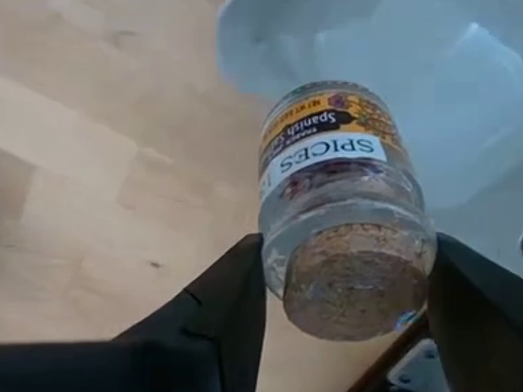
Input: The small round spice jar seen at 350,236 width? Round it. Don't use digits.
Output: Four centimetres.
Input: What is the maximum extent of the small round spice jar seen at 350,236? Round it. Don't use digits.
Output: Six centimetres.
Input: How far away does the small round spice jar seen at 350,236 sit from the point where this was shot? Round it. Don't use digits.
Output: Eight centimetres.
